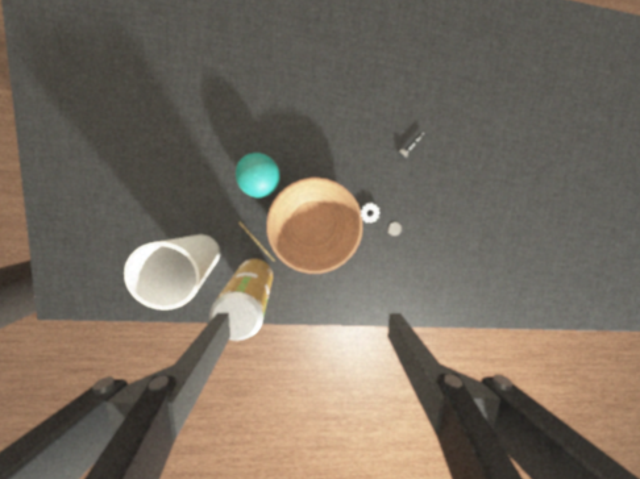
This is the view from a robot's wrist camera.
distance from camera to the bowl located at column 315, row 225? (in mm)
Answer: 367 mm
What distance is the bolt located at column 404, row 151 from the camera at? (in mm)
Answer: 351 mm
As seen in the photo, which lies farther from the camera: the can located at column 245, row 298 or the cup located at column 170, row 270?
Answer: the cup
